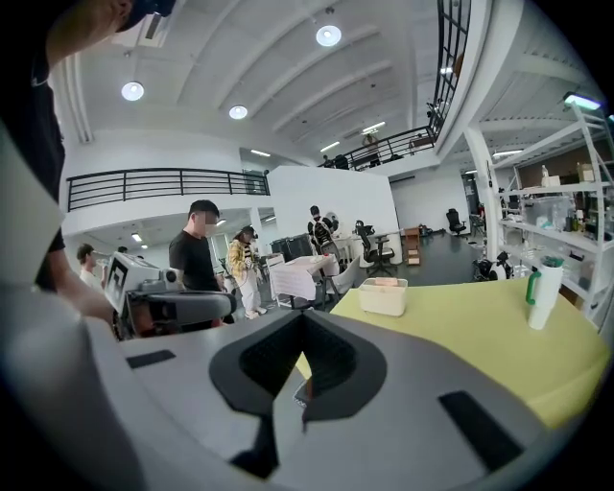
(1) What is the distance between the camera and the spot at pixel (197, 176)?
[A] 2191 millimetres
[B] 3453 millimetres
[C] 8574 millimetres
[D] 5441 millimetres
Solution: [B] 3453 millimetres
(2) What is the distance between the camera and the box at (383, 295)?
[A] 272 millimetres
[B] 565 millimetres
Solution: [B] 565 millimetres
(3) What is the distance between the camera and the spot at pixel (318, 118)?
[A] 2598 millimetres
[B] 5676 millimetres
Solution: [B] 5676 millimetres
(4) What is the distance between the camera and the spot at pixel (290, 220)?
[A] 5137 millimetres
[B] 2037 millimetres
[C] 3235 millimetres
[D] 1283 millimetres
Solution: [A] 5137 millimetres
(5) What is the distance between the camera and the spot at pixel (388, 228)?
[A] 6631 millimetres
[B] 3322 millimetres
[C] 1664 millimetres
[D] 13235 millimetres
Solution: [B] 3322 millimetres
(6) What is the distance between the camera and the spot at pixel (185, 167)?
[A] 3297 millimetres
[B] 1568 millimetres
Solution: [A] 3297 millimetres
